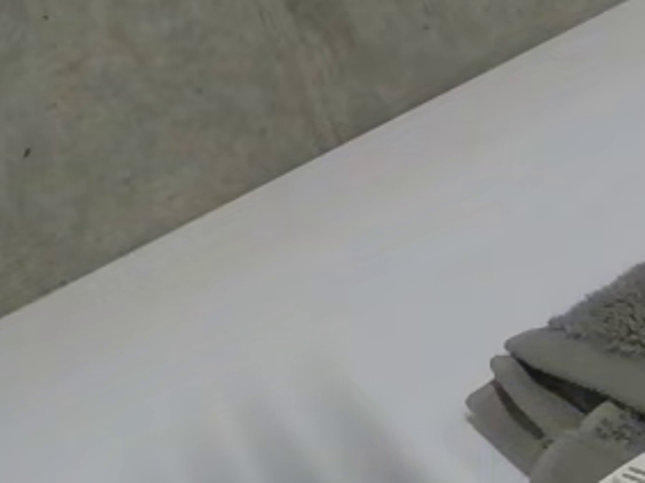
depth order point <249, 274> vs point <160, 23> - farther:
point <160, 23>
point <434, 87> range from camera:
28.6 inches
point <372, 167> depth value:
25.1 inches
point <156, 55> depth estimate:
25.7 inches
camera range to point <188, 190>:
27.0 inches
